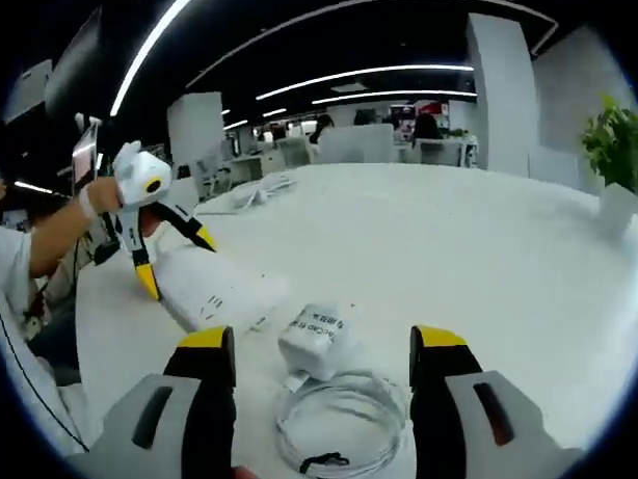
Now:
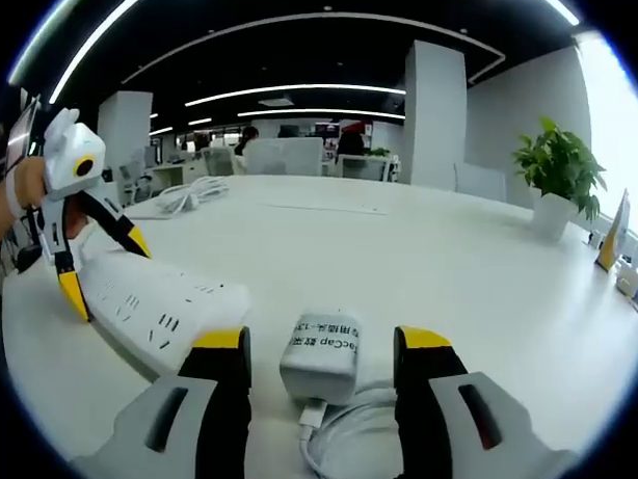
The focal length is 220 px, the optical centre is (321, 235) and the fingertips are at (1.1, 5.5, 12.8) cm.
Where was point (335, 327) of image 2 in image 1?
[325, 318]
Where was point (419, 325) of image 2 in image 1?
[440, 325]
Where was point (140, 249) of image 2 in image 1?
[208, 245]
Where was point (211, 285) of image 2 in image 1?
[256, 275]
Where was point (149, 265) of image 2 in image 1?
[212, 258]
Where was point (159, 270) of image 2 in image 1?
[219, 262]
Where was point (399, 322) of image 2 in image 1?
[423, 321]
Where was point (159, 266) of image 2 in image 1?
[220, 259]
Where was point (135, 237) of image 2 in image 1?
[203, 235]
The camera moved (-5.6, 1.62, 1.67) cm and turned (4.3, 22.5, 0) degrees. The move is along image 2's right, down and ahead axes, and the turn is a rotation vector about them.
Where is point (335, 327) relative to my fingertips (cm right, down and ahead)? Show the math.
Same point in image 1: (325, 318)
Lens distortion: small
Without the rotation = (325, 318) rotated by (-4.3, -22.5, 0) degrees = (233, 345)
Parallax in x = 233 - 335 = -102 px
Pixels from centre = 233 - 321 = -88 px
Depth = (focal length * move right - pixels from centre * move ahead) / parallax = (220 * (-5.6) - (-88) * 1.67) / (-102) = (-1232 - (-146.96)) / (-102) = -1085.04 / (-102) = 10.6 cm
Right of the camera ~ 0.7 cm
Down from the camera ~ 4.8 cm
Offset = (right, down, depth) - fingertips = (0.7, 4.8, 10.6) - (1.1, 5.5, 12.8) = (-0.4, -0.7, -2.2) cm
Between the fingers? yes
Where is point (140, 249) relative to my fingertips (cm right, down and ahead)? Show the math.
Same point in image 1: (208, 245)
Lens distortion: too large to triangulate
Estimated depth ~ 19.8 cm
Right of the camera ~ -21.8 cm
Down from the camera ~ 1.7 cm
Offset = (right, down, depth) - fingertips = (-21.8, 1.7, 19.8) - (1.1, 5.5, 12.8) = (-22.9, -3.8, 7.0) cm
Between the fingers? no
